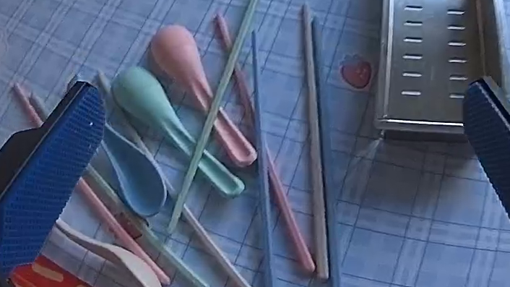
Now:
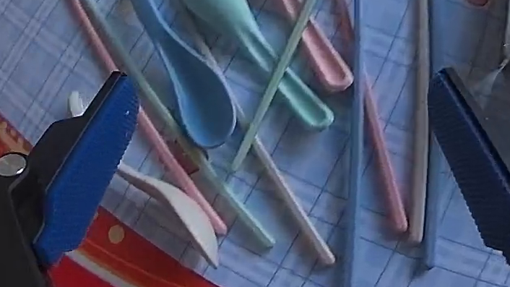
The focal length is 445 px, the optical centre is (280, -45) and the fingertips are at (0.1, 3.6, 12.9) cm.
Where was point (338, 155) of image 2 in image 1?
[252, 216]
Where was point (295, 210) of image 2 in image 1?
[223, 261]
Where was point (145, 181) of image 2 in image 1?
[100, 246]
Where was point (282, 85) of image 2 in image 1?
[201, 164]
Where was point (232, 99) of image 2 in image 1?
[162, 177]
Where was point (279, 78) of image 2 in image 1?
[198, 158]
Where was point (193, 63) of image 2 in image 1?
[128, 150]
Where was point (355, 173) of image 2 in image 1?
[266, 229]
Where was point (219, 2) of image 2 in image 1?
[146, 101]
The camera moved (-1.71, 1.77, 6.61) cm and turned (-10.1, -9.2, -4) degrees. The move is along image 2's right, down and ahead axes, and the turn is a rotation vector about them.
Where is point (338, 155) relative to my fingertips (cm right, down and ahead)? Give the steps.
Match in image 1: (252, 216)
Lens distortion: too large to triangulate
Depth ≈ 23.0 cm
Right of the camera ≈ 3.3 cm
Down from the camera ≈ 11.3 cm
Offset = (right, down, depth) - fingertips = (3.3, 11.3, 23.0) - (0.1, 3.6, 12.9) = (3.2, 7.7, 10.1) cm
Is that point where the fingertips would close? no
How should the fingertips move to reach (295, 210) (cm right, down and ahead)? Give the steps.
Match in image 1: (223, 261)
Lens distortion: too large to triangulate
Depth ≈ 21.0 cm
Right of the camera ≈ 0.8 cm
Down from the camera ≈ 13.7 cm
Offset = (right, down, depth) - fingertips = (0.8, 13.7, 21.0) - (0.1, 3.6, 12.9) = (0.7, 10.1, 8.1) cm
Is that point where the fingertips would close? no
